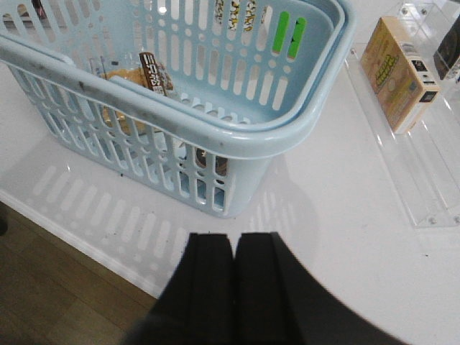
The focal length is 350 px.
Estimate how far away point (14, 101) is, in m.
0.470
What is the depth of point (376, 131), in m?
0.494
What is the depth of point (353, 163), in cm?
45.9
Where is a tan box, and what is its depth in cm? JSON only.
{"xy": [405, 86], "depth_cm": 45.7}
